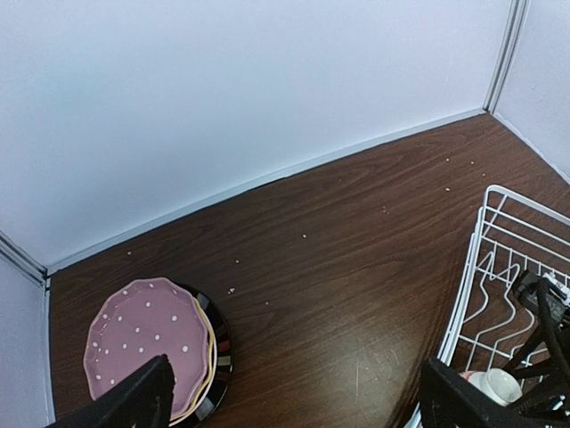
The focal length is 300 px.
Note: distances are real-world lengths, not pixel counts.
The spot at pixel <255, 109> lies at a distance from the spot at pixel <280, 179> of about 0.14 m.
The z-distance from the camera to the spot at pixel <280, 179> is 0.55 m.
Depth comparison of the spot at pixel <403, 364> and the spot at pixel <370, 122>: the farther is the spot at pixel <370, 122>.
